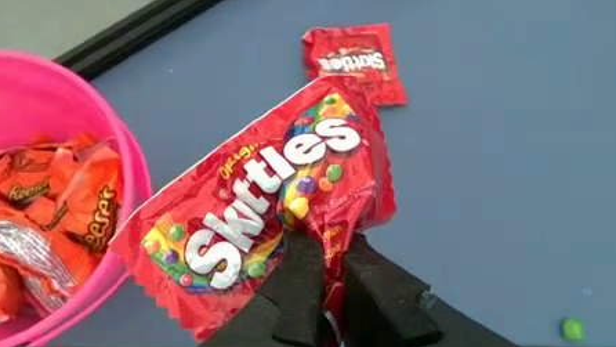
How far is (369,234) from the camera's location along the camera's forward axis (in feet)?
1.089

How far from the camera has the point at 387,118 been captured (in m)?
0.364

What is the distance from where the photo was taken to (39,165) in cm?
26.5

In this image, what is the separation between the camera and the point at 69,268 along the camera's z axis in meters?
0.222

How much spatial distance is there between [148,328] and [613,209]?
0.366m

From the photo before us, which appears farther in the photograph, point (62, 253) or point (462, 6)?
point (462, 6)

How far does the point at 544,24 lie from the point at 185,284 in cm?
42.6

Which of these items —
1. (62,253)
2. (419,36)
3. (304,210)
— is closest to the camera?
(304,210)

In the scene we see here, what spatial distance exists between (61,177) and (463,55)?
32.7 cm

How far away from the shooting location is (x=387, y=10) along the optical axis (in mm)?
398

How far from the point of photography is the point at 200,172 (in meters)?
0.112

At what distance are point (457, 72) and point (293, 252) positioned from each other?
33.8cm

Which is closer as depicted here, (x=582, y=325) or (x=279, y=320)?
(x=279, y=320)

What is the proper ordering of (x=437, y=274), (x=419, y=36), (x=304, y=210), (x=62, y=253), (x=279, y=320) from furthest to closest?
(x=419, y=36) > (x=437, y=274) > (x=62, y=253) > (x=304, y=210) > (x=279, y=320)

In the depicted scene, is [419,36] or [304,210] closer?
[304,210]

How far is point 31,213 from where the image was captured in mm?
250

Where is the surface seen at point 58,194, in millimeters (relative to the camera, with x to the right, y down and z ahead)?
(-145, 12, 251)

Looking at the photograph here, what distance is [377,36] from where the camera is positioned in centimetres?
38.3

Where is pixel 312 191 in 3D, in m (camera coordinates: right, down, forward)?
(0.001, 0.004, 0.104)

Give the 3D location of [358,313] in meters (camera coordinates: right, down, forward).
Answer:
(0.009, 0.026, 0.082)

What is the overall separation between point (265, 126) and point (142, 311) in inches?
9.00

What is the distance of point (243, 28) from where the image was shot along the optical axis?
1.220 feet

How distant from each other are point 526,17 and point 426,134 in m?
0.160
